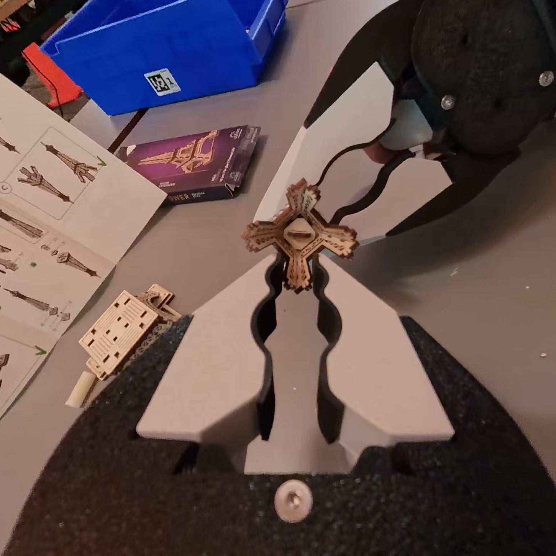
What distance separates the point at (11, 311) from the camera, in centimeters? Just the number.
26.9
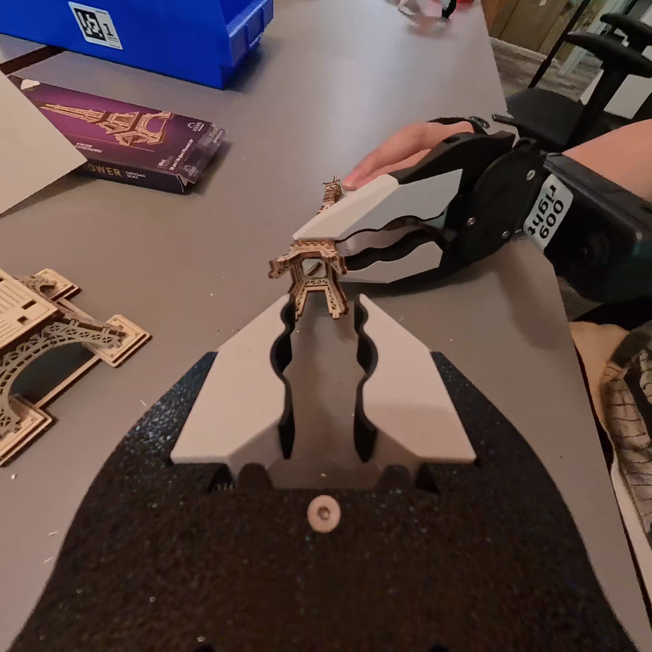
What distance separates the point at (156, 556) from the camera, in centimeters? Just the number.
4.5
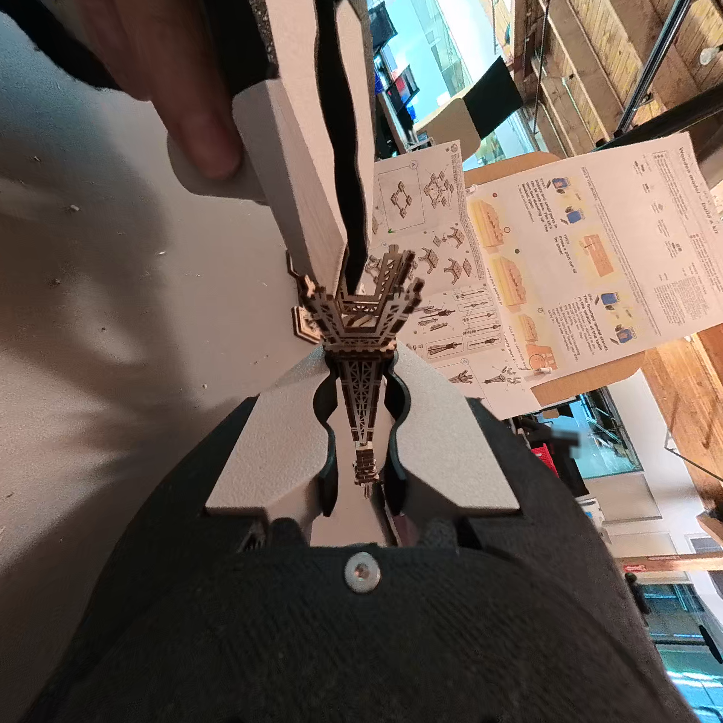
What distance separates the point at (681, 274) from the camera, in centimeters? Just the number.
42.7
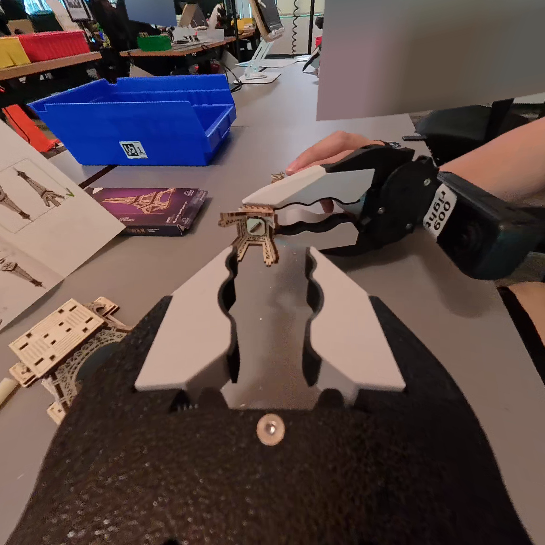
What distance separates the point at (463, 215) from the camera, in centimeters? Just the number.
16.2
